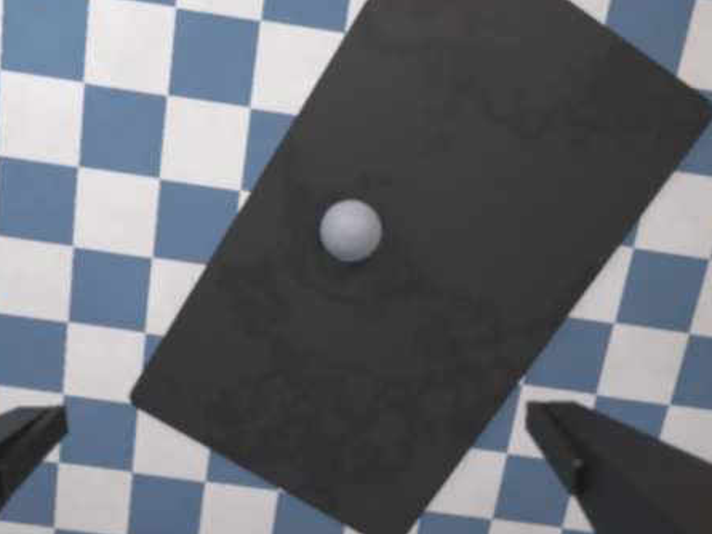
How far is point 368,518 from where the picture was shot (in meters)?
0.504

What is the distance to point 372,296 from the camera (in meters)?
0.468

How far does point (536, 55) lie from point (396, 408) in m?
0.282

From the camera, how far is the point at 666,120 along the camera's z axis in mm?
458

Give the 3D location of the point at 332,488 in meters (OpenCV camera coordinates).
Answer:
(-0.020, 0.181, 0.496)

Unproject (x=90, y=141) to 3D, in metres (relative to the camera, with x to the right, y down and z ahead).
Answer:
(-0.193, -0.091, 0.433)

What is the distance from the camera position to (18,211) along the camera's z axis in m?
0.439

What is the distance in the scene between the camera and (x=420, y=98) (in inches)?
17.40

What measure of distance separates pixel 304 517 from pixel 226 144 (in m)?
0.308

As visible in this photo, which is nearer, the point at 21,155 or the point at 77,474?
the point at 21,155

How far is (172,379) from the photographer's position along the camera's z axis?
0.469m

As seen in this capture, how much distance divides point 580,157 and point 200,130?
277 mm

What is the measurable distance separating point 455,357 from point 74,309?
0.297 metres

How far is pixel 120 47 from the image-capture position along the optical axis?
0.423m

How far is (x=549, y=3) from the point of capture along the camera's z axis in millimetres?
436
